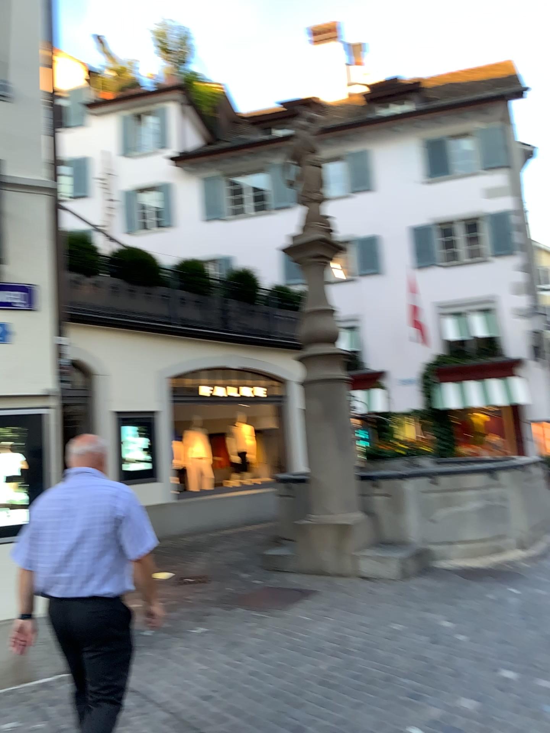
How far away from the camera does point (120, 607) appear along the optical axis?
9.16 feet

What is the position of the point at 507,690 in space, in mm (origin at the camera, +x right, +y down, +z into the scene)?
(1357, 1928, 3535)

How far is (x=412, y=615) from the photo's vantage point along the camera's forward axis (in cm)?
477

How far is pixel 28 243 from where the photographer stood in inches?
186

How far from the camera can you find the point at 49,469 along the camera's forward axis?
4688 millimetres

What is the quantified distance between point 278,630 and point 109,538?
2368 millimetres

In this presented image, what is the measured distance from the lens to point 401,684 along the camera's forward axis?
12.0 ft

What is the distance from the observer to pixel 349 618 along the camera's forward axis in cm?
480

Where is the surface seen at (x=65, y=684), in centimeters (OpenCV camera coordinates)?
(-138, 216, 402)

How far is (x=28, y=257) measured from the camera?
15.5 feet

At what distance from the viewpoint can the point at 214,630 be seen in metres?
4.72

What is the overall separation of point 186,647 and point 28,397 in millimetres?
2176

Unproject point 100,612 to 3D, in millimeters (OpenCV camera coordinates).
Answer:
(-768, 1126, 2691)

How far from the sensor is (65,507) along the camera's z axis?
2.74 m
